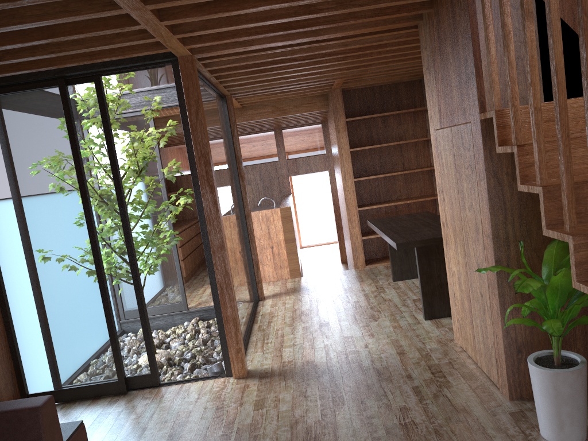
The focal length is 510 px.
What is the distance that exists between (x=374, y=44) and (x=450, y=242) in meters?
1.65

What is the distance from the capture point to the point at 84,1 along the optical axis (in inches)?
91.9

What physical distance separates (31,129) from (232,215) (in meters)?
1.86

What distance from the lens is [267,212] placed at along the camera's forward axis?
6.51m

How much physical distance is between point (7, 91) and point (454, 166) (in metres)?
3.02

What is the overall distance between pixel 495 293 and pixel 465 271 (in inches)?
19.6

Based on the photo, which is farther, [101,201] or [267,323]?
[267,323]

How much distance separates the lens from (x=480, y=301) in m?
3.08

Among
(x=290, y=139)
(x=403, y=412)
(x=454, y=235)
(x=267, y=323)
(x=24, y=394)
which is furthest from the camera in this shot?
(x=290, y=139)

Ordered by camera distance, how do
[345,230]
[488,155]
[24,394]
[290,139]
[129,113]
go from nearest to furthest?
[488,155] < [24,394] < [129,113] < [345,230] < [290,139]

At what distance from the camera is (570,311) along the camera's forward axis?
228 cm

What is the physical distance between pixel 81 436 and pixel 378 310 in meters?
2.75

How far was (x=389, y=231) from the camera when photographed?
4.75 metres

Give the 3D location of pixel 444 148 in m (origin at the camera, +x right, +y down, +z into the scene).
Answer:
(0.94, -0.49, 3.36)

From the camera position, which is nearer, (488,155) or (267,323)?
(488,155)

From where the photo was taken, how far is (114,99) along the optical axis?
4451 millimetres

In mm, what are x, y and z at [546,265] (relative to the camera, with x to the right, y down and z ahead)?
(1203, 208, 2510)

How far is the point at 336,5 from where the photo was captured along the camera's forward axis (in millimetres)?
2890

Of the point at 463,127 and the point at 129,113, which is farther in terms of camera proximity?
the point at 129,113

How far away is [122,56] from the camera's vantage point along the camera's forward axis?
3185 mm

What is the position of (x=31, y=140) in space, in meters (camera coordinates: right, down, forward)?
(-1.87, -0.57, 3.51)

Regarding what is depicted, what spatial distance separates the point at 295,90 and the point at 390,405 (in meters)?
4.04

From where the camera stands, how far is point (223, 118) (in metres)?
5.20
